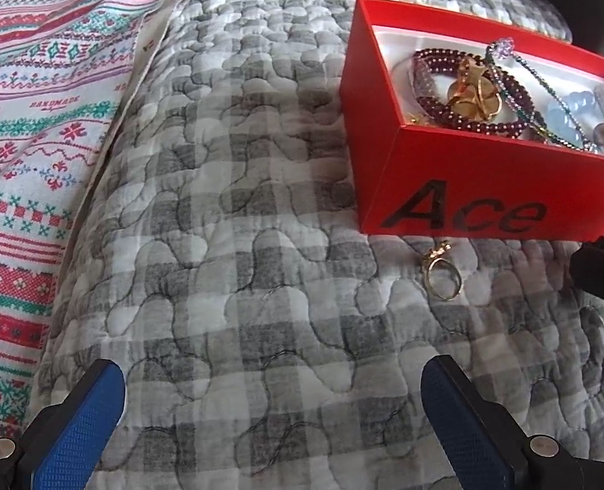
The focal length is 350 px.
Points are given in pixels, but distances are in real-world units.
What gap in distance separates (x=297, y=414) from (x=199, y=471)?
0.036m

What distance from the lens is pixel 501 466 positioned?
6.6 cm

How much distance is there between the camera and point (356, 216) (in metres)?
0.168

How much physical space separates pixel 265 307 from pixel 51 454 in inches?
3.47

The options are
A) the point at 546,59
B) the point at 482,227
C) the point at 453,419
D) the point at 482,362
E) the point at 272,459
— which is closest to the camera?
the point at 453,419

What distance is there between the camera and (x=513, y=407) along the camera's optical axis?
0.128 m

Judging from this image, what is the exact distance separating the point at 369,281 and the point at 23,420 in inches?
6.62

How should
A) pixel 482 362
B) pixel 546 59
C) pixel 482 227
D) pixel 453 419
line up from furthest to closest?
pixel 546 59 → pixel 482 227 → pixel 482 362 → pixel 453 419

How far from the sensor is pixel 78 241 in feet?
0.607

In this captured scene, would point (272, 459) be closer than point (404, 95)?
Yes

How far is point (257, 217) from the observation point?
0.532 feet

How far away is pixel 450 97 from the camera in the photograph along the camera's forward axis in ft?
0.510

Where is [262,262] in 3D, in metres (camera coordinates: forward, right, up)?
(0.152, -0.014, -0.006)

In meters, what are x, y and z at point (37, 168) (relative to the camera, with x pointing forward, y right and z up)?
(0.202, -0.153, 0.045)

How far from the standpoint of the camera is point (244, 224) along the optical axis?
160 mm

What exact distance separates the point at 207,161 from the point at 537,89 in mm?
168

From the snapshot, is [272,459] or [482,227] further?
[482,227]

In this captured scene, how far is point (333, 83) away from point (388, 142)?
102 mm

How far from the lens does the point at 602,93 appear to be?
0.596 feet

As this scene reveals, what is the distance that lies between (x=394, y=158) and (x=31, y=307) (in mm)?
193

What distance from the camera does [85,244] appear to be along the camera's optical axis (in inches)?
6.81

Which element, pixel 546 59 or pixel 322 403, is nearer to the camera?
pixel 322 403

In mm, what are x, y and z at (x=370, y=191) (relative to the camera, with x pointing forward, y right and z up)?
(150, 25, 20)
